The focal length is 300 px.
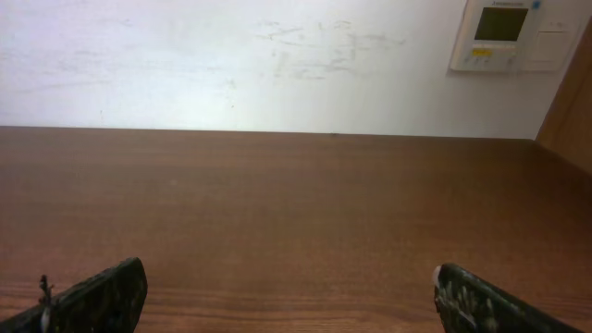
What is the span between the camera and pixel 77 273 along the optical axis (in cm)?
30.0

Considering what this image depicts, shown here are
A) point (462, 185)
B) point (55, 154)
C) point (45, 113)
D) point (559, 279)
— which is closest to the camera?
point (559, 279)

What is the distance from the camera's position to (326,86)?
1.936 feet

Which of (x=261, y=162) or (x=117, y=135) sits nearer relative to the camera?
(x=261, y=162)

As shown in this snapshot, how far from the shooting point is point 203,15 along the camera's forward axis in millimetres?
523

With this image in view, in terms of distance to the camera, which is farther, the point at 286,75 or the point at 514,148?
the point at 514,148

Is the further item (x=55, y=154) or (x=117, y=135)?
(x=117, y=135)

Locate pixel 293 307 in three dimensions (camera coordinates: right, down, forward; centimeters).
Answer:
(0.0, 13.2, 27.7)

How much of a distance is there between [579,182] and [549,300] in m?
0.33

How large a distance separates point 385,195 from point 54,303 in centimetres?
42.3

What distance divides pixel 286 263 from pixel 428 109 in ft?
1.53

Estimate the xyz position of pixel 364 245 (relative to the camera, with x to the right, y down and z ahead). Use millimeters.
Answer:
(84, 94, 351)

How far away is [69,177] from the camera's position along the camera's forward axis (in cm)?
45.5

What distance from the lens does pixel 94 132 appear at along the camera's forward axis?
23.49 inches

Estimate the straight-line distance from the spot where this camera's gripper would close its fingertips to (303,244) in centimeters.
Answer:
26.1

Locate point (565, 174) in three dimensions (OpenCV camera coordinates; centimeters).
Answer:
(48.1, 1.6, 52.5)

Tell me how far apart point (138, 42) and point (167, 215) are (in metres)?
0.35

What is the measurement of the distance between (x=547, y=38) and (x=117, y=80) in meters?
0.81

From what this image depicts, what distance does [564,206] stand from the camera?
438mm

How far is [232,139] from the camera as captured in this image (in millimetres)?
596

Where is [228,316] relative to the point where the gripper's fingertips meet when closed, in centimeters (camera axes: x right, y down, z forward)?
(-5.7, 10.0, 17.1)

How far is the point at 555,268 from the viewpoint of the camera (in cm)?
33.0

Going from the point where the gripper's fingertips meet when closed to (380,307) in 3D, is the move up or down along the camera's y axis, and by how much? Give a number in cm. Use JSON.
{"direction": "down", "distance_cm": 9.8}

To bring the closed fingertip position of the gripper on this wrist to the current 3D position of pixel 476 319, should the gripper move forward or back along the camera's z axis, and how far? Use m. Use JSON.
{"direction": "back", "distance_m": 0.020}

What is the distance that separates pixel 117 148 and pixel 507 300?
602mm

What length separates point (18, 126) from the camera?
61.0 cm

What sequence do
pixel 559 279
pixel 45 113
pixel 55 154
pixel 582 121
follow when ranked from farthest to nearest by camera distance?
pixel 45 113
pixel 582 121
pixel 55 154
pixel 559 279
